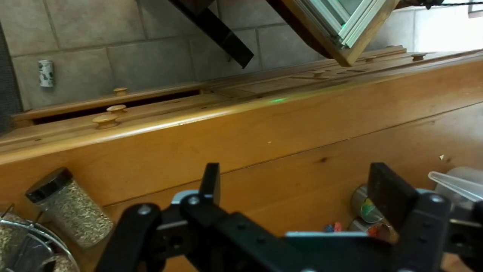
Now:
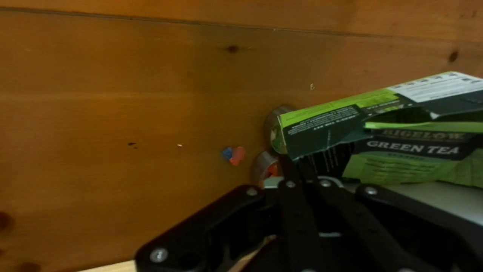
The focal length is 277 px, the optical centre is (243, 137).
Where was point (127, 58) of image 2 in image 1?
[260, 186]
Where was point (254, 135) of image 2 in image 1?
[345, 211]
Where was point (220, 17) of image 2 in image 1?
[313, 144]
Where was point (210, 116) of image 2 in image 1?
[314, 207]
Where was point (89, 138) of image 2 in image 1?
hidden
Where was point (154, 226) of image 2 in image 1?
out of view
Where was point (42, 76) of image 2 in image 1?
hidden
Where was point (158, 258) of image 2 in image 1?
on the gripper
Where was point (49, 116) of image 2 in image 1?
hidden
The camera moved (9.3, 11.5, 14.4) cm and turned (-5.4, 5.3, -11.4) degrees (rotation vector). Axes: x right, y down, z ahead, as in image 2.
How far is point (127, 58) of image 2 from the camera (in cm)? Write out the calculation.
In image 1: (260, 186)
Lens distortion: small
With the camera's turn undone = (260, 186) rotated by (5.4, -5.3, 11.4) degrees = (227, 159)
Disparity in y = 159 - 58 = 101 px
Pixels from centre = 159 - 137 = 22 px
Depth = (focal length * move down - pixels from centre * move ahead) / disparity = (277 * 11.5 - 22 * 14.4) / 101 = (3185.5 - 316.8) / 101 = 2868.7 / 101 = 28.4 cm
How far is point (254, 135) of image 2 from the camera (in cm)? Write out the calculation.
In image 1: (345, 211)
Lens distortion: small
With the camera's turn undone = (345, 211) rotated by (5.4, -5.3, 11.4) degrees = (302, 197)
Disparity in y = 197 - 135 = 62 px
Pixels from centre = 197 - 137 = 60 px
Depth = (focal length * move down - pixels from centre * move ahead) / disparity = (277 * 11.5 - 60 * 14.4) / 62 = (3185.5 - 864) / 62 = 2321.5 / 62 = 37.4 cm
